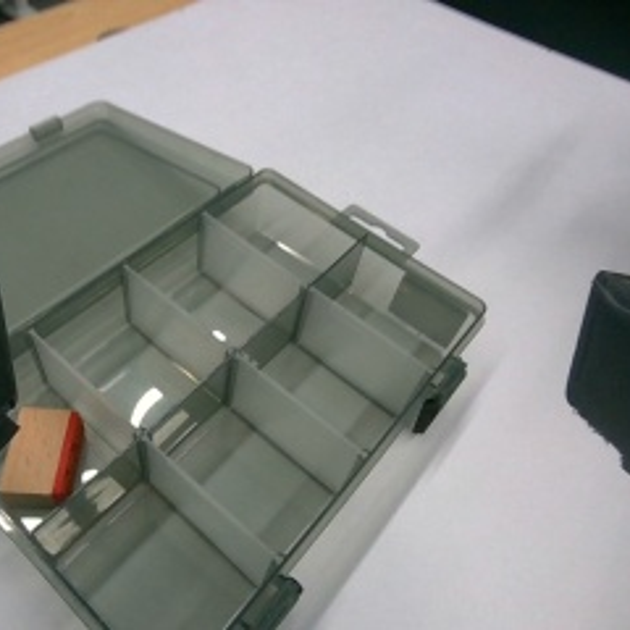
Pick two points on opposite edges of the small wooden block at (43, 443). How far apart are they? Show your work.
Actual size: about 3.8 cm
Edges: (34, 508), (49, 407)
Apparent size = sqrt((49 - 34)^2 + (508 - 407)^2) = 102 px
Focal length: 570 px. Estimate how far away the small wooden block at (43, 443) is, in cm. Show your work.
Distance = focal length * actual size / apparent size = 570 * 3.8 / 102 = 21.2 cm
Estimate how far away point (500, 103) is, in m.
0.446
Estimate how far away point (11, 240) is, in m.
0.295
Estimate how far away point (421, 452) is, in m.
0.250
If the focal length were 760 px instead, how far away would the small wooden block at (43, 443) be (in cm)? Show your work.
Distance = focal length * actual size / apparent size = 760 * 3.8 / 102 = 28.3 cm
